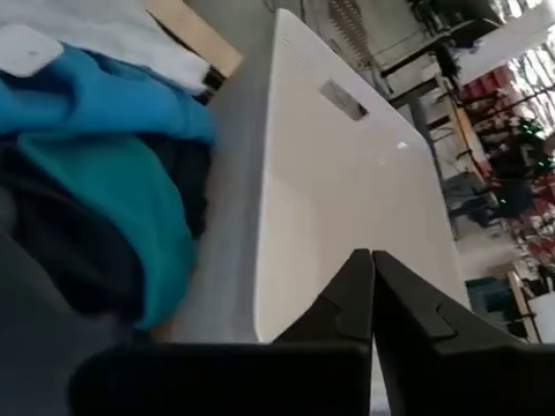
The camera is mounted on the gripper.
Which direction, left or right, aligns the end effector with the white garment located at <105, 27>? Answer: left
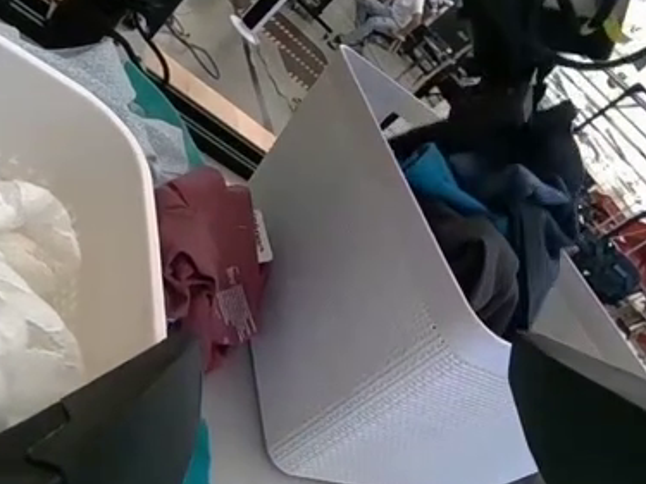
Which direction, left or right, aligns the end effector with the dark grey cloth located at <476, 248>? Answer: right
